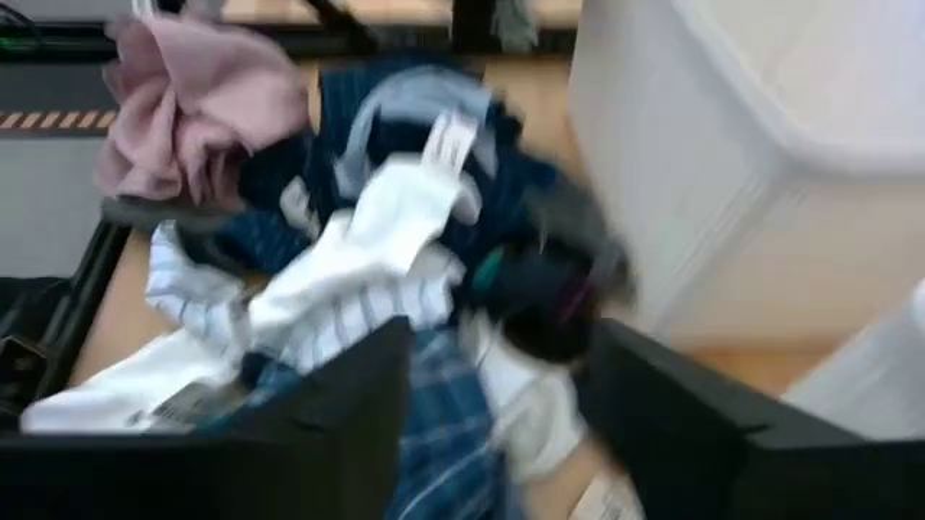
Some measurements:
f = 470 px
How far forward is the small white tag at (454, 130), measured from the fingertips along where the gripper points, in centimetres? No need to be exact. Measured along the approach axis, the fingertips are short of the small white tag at (454, 130) by 31 centimetres.
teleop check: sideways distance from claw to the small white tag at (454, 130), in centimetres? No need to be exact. The side offset from the fingertips to the small white tag at (454, 130) works out to 2 centimetres left.
